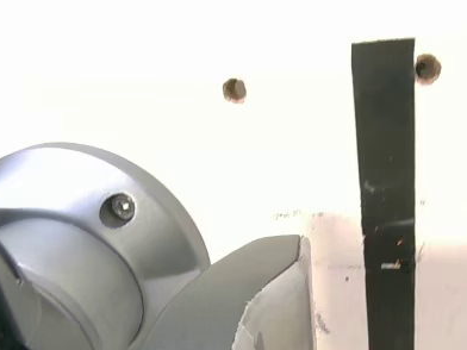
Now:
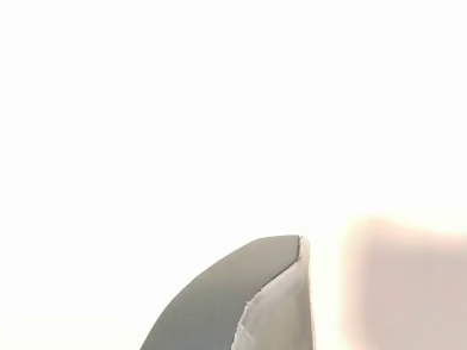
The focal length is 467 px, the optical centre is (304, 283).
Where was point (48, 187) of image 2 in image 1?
out of view
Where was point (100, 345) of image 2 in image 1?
[44, 84]
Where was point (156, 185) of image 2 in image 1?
out of view
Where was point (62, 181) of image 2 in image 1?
out of view
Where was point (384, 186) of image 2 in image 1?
out of view
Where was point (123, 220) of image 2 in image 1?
out of view
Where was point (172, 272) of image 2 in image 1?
out of view
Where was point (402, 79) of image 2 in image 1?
out of view
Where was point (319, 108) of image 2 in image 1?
out of view
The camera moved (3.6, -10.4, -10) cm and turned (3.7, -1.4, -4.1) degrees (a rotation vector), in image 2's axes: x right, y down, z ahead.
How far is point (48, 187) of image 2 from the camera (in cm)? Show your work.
In image 1: out of view, so can't triangulate
Estimated depth ≈ 23.1 cm
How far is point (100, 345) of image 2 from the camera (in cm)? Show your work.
In image 1: (44, 84)
Lens distortion: small
Without the rotation = (44, 84) rotated by (-3.7, 1.4, 4.1) degrees = (78, 104)
Parallax in y = 104 - 345 = -241 px
Pixels from centre = 104 - 283 = -179 px
Depth = (focal length × move down - pixels from centre × move ahead) / parallax = (467 × (-10.4) - (-179) × (-10)) / (-241) = (-4856.8 - 1790) / (-241) = -6646.8 / (-241) = 27.6 cm
